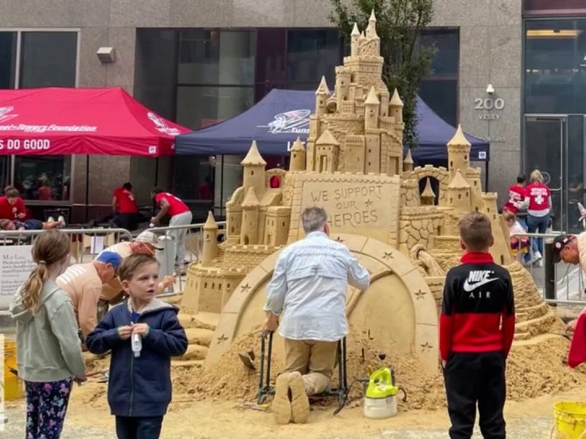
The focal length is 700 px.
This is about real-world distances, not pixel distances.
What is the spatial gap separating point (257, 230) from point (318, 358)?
11.6ft

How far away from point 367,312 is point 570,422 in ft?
8.36

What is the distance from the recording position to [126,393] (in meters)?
3.82

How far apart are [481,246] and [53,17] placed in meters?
18.4

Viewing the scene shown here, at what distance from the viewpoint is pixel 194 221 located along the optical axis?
1933 centimetres

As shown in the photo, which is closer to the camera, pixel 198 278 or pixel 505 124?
pixel 198 278

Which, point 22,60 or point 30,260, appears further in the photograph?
point 22,60

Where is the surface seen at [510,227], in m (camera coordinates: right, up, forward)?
(3.88, -0.15, 12.57)

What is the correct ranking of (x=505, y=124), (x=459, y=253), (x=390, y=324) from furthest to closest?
(x=505, y=124) → (x=459, y=253) → (x=390, y=324)

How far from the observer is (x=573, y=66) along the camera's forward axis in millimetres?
18633

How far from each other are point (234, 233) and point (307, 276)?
4162mm

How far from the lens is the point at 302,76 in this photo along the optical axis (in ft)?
64.3

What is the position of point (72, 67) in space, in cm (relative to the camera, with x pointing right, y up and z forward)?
(-633, 437, 2005)

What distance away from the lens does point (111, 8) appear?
1981 centimetres

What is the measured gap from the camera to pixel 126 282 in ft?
12.8

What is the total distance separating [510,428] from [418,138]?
987cm

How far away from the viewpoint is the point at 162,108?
66.5ft

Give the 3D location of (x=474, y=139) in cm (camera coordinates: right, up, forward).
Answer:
(397, 176, 1536)

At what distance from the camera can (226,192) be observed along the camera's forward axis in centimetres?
1967

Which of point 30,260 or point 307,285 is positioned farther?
point 30,260

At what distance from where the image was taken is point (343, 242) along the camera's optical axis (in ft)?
24.5

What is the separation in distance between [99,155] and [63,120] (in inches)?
177

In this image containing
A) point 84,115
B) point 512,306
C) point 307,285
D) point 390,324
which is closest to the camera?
point 512,306
